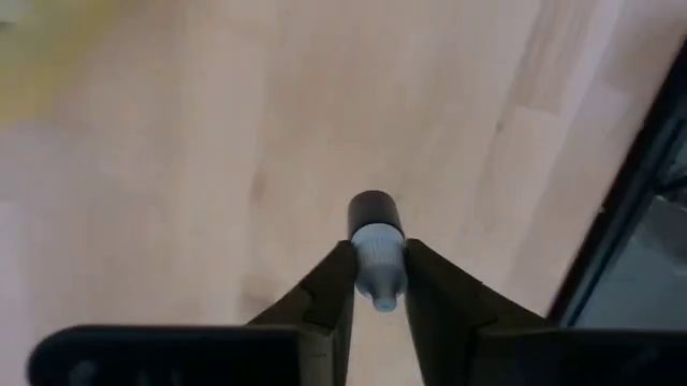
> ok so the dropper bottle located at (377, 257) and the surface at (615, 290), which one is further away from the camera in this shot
the surface at (615, 290)
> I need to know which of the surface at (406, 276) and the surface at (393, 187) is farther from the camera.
the surface at (393, 187)
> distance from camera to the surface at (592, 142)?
217 millimeters
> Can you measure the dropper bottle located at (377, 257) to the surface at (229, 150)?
141 millimeters
